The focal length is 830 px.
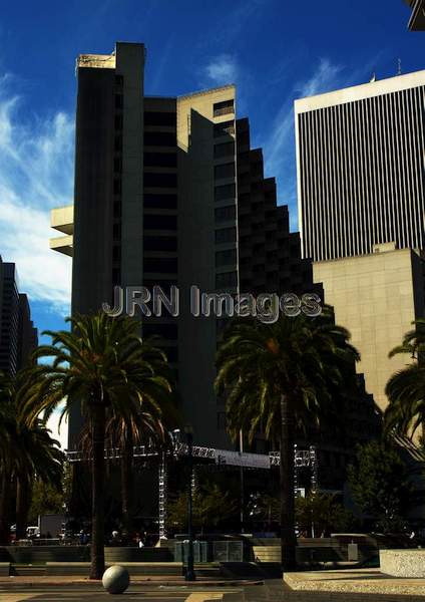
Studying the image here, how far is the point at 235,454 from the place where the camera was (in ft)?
227

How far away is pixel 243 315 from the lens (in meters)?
48.4

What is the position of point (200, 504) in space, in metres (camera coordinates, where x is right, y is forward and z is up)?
(-0.94, 67.50, -16.53)

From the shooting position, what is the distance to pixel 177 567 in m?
43.3

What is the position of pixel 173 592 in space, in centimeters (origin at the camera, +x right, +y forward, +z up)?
(-158, 3394, -1192)

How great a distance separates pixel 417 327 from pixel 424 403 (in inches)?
202

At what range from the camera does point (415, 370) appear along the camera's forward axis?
49031 mm

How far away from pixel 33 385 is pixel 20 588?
10138 millimetres

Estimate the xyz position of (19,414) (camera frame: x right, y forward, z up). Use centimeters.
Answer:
(-1046, 4491, -616)

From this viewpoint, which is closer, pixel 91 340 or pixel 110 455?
pixel 91 340

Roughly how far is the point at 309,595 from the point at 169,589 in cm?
1453

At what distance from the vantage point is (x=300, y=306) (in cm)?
4578

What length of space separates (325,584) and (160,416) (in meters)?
23.1

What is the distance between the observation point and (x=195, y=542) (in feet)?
150

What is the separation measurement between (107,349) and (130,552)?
12.6 meters

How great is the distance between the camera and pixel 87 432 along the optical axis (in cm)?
5225

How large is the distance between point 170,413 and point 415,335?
623 inches

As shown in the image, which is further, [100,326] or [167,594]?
[100,326]

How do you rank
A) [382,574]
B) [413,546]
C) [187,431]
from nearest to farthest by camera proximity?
[382,574] < [187,431] < [413,546]

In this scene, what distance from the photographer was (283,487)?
45.0 meters

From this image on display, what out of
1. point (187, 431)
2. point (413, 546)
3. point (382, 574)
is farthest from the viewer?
point (413, 546)

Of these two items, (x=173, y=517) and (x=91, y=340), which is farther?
(x=173, y=517)

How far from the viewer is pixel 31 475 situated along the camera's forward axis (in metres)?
63.8
